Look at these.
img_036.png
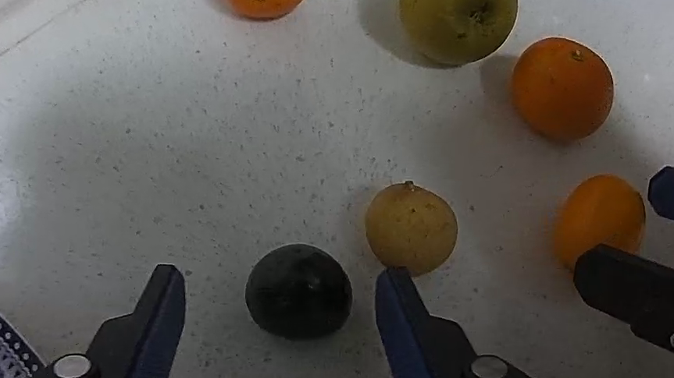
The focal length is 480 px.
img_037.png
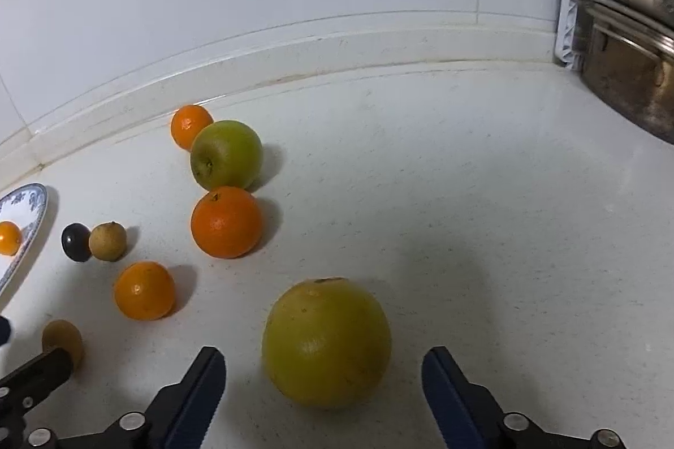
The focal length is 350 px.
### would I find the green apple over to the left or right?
Left.

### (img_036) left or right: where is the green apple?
Right.

